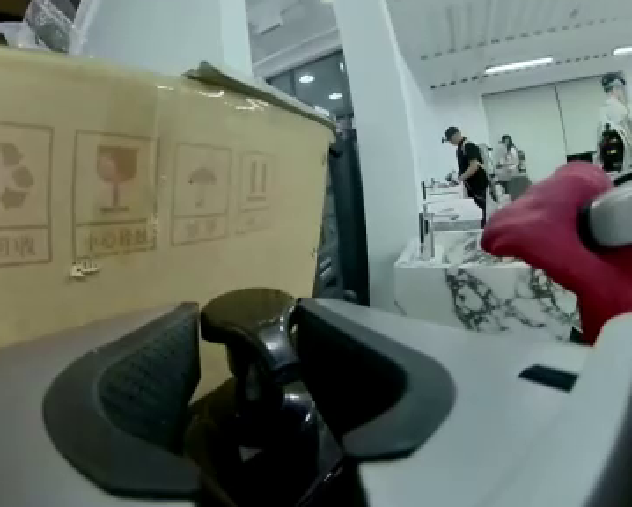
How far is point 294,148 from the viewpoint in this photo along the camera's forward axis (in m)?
0.258

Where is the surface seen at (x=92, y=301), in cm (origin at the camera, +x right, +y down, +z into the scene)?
(-12.0, 3.5, 11.9)

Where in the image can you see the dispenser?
[249,388]

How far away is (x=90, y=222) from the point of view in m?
0.106

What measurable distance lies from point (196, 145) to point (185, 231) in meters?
0.059

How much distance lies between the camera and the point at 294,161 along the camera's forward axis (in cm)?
26.3

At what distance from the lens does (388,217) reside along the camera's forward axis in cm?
121.5

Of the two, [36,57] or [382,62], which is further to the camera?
[382,62]

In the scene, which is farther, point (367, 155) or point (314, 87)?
point (314, 87)

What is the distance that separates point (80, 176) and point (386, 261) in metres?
1.258

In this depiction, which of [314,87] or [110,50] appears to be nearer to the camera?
[110,50]

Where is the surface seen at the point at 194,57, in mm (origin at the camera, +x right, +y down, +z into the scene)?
(-269, -452, 458)

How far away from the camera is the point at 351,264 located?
1.413 m

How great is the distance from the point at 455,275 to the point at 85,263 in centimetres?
72.1

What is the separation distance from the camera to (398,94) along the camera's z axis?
1.033 m

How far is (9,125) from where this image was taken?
0.189 ft

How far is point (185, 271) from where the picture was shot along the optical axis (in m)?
0.172

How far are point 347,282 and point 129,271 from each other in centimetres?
133.6
